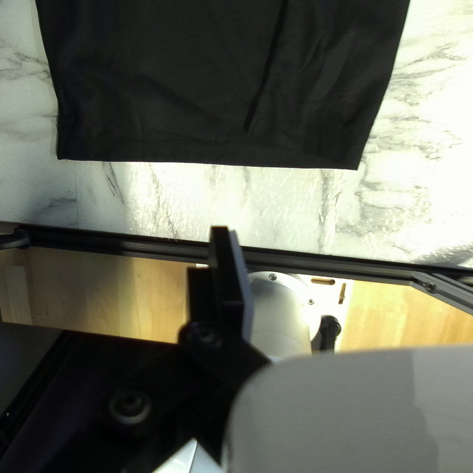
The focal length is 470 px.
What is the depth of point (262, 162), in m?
0.52
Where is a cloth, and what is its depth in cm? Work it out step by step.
Location: (230, 82)
Endpoints: (54, 84), (387, 84)
Span in pixels = 387 - 54 = 333 px
Actual span: about 34.6 cm
Distance = focal length * actual span / span in pixels = 470 * 34.6 / 333 = 48.8 cm
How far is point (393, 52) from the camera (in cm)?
45.0
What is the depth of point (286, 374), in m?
0.07
